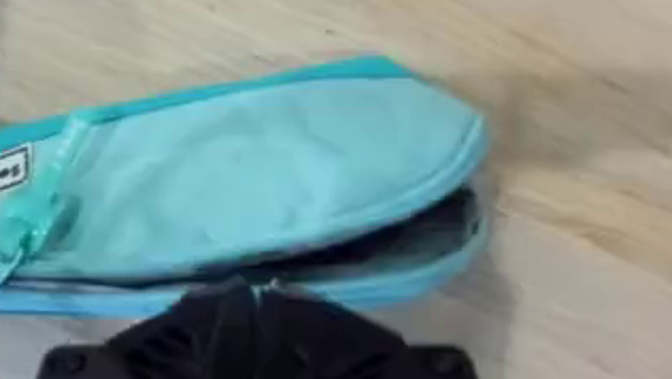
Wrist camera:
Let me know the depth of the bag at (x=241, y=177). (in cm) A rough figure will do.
Depth: 27 cm.
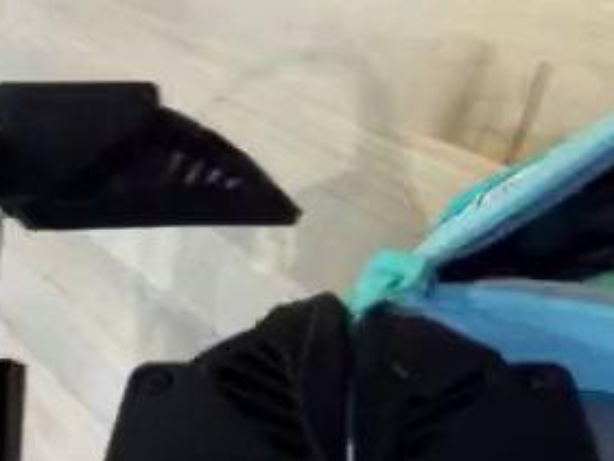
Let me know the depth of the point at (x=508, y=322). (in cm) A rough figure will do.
Depth: 22 cm.
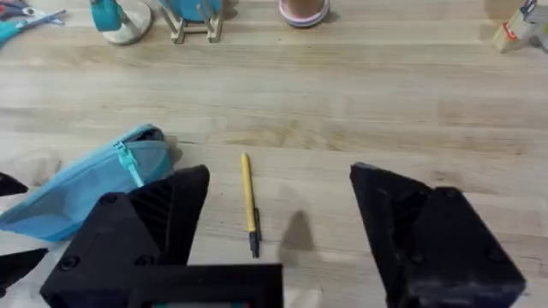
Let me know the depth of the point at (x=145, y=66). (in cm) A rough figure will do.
Depth: 55 cm.
